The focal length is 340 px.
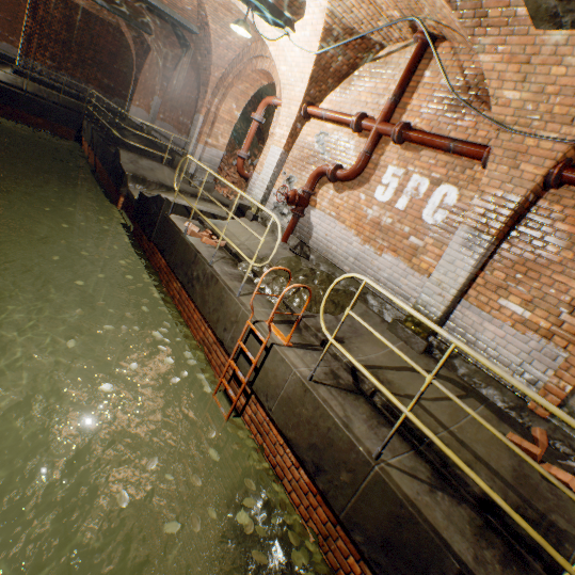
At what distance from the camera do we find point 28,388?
7.76 m

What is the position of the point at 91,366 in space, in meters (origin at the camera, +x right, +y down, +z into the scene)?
(-5.04, 2.00, 8.57)

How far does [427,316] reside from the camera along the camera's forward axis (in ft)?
16.7

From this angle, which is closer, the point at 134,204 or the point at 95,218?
the point at 134,204

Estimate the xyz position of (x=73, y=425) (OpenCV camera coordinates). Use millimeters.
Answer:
(-4647, 2955, 7268)

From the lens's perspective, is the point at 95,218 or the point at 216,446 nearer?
the point at 216,446

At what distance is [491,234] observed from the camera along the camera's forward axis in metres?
4.57

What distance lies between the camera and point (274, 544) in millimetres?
3962

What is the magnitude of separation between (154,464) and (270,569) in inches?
72.7

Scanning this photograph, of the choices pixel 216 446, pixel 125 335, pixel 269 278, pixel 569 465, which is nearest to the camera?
pixel 569 465

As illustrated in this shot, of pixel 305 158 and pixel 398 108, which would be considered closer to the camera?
pixel 398 108

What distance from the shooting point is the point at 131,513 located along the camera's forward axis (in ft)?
20.0

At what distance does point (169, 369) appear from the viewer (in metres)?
6.27

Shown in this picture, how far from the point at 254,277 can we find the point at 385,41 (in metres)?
4.92

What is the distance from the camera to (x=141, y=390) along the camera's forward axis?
705 cm

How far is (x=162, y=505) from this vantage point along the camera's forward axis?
587cm

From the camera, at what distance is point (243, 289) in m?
5.35

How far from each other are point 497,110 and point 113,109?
19393 mm

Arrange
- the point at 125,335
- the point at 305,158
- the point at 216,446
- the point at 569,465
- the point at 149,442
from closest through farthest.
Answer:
the point at 569,465, the point at 216,446, the point at 149,442, the point at 305,158, the point at 125,335

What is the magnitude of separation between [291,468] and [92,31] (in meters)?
20.7

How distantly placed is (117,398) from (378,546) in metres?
6.65

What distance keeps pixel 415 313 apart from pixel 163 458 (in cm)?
523

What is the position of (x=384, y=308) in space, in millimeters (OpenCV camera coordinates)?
(1560, 333, 5679)
